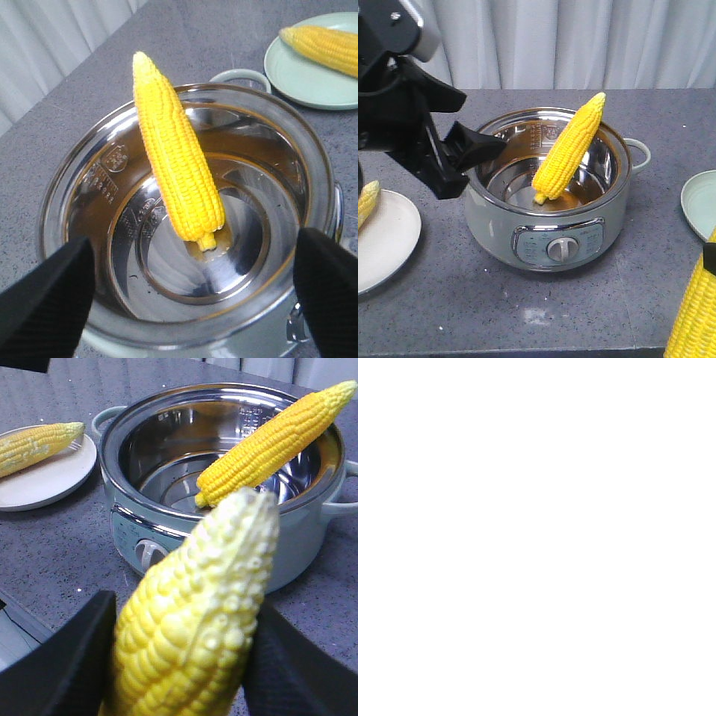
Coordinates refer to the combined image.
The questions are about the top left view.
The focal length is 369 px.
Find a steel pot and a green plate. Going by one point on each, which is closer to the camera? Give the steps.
Steel pot: pixel (323, 172), depth ≈ 27.2 cm
Green plate: pixel (322, 86), depth ≈ 50.2 cm
Depths: 27.2 < 50.2
Answer: steel pot
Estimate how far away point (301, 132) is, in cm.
30.1
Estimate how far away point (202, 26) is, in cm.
67.5
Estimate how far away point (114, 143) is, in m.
0.37
